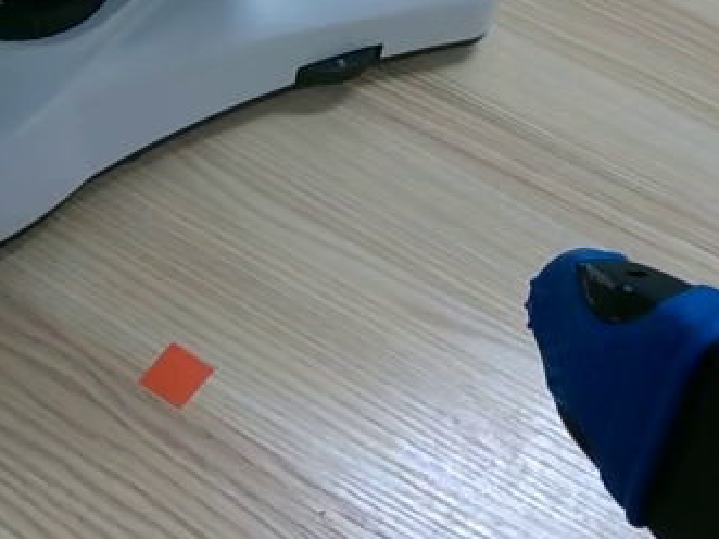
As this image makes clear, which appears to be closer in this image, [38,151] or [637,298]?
[637,298]

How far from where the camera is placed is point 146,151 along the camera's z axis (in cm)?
35.3

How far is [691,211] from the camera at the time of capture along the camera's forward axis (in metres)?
0.388

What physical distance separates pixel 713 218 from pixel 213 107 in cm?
22.6

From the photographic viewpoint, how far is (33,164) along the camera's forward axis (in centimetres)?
28.9

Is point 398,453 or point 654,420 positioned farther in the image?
point 398,453

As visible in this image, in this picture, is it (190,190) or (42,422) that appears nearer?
(42,422)

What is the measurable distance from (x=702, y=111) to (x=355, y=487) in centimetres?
26.0

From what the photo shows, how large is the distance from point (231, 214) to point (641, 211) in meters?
0.181

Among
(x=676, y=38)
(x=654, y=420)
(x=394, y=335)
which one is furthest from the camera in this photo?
(x=676, y=38)

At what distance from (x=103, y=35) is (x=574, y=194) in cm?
21.1

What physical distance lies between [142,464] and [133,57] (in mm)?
144

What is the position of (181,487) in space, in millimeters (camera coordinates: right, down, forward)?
(-61, 74, 286)

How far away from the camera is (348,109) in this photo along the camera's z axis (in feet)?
1.266

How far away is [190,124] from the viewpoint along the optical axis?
35.5cm

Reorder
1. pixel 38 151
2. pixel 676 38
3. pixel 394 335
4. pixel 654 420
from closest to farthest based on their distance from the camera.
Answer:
pixel 654 420 → pixel 38 151 → pixel 394 335 → pixel 676 38

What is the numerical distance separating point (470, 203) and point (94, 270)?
0.160 meters

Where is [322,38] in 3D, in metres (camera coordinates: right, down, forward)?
(-0.016, -0.097, 0.355)

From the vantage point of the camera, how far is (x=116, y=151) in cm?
32.1

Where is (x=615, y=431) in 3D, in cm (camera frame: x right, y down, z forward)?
(3.1, 2.0, 10.7)

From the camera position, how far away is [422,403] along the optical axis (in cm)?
31.8

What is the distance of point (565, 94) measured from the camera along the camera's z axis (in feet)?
1.357

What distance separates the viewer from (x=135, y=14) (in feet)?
0.991
